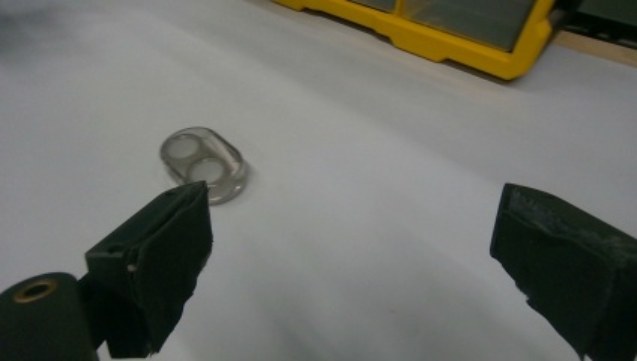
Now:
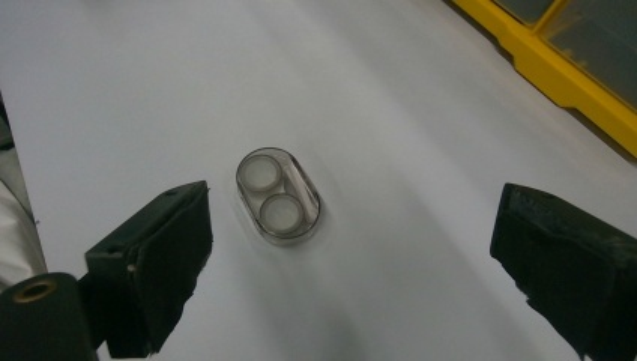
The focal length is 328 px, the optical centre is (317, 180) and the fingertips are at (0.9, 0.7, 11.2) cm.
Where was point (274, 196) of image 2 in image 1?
[198, 161]
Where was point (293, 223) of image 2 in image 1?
[218, 177]
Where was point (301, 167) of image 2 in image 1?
[221, 137]
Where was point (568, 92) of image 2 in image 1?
[440, 49]
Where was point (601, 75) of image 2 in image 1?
[456, 29]
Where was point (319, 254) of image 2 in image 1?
[252, 208]
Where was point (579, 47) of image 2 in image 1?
[435, 16]
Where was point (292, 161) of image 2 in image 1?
[212, 135]
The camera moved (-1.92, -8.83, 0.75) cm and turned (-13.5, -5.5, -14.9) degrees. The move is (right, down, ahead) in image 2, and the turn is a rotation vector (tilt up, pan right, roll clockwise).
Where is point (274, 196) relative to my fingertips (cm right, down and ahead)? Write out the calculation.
Match in image 1: (198, 161)
Lens distortion: small
Corrected for the turn = (198, 161) rotated by (13.5, 5.5, 14.9) degrees = (246, 56)
Parallax in y = 56 - 196 = -140 px
Pixels from centre = 56 - 180 = -124 px
Depth = (focal length * move down - pixels from centre * move ahead) / parallax = (328 * (-8.83) - (-124) * 0.75) / (-140) = (-2896.24 - (-93)) / (-140) = -2803.24 / (-140) = 20.0 cm
Right of the camera = (x - centre x) * depth / focal length = (274 - 317) * 20.0 / 328 = -2.6 cm
Down from the camera = (y - centre y) * depth / focal length = (196 - 180) * 20.0 / 328 = 1.0 cm
From the fingertips = (right, down, depth) - fingertips = (-2.6, 1.0, 20.0) - (0.9, 0.7, 11.2) = (-3.5, 0.3, 8.8) cm
Between the fingers? no
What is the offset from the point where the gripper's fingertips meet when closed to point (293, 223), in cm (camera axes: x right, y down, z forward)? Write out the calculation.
Match in image 1: (218, 177)
Lens distortion: small
Corrected for the turn = (218, 177) rotated by (13.5, 5.5, 14.9) degrees = (262, 78)
Parallax in y = 78 - 223 = -145 px
Pixels from centre = 78 - 180 = -102 px
Depth = (focal length * move down - pixels from centre * move ahead) / parallax = (328 * (-8.83) - (-102) * 0.75) / (-145) = (-2896.24 - (-76.5)) / (-145) = -2819.74 / (-145) = 19.4 cm
Right of the camera = (x - centre x) * depth / focal length = (293 - 317) * 19.4 / 328 = -1.4 cm
Down from the camera = (y - centre y) * depth / focal length = (223 - 180) * 19.4 / 328 = 2.5 cm
From the fingertips = (right, down, depth) - fingertips = (-1.4, 2.5, 19.4) - (0.9, 0.7, 11.2) = (-2.3, 1.8, 8.2) cm
Between the fingers? no
